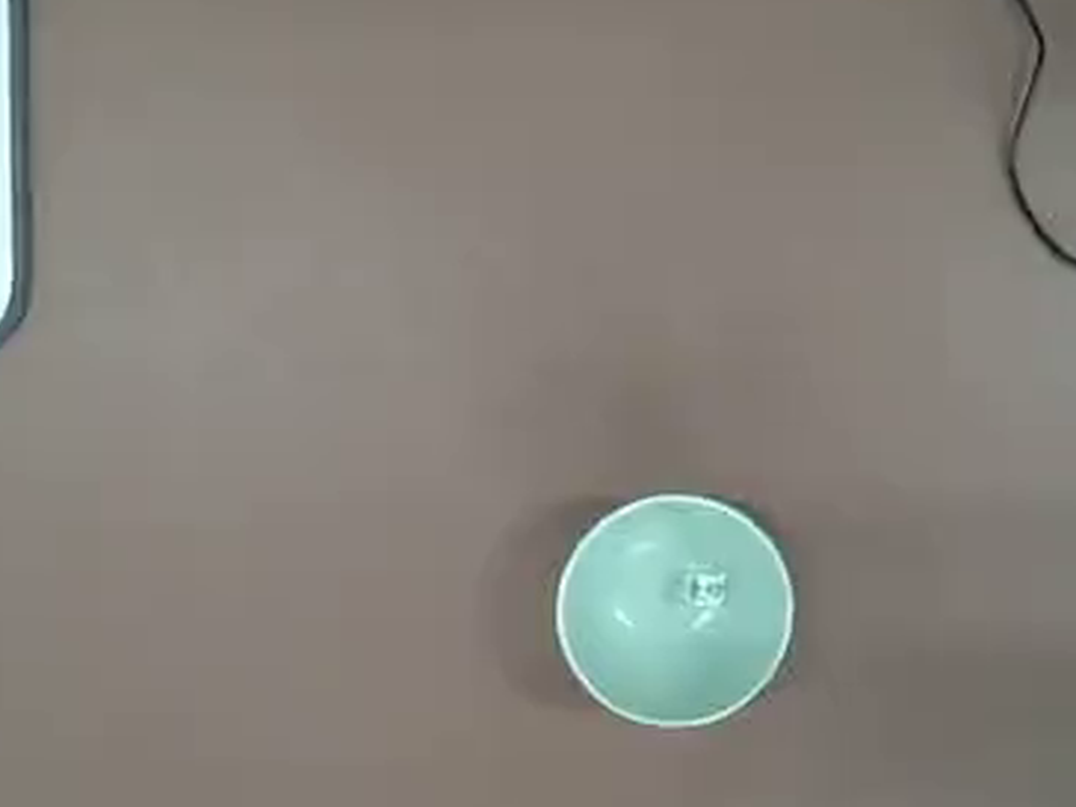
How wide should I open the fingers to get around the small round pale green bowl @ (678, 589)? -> 0.125 m
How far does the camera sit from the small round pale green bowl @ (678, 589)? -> 0.628 m
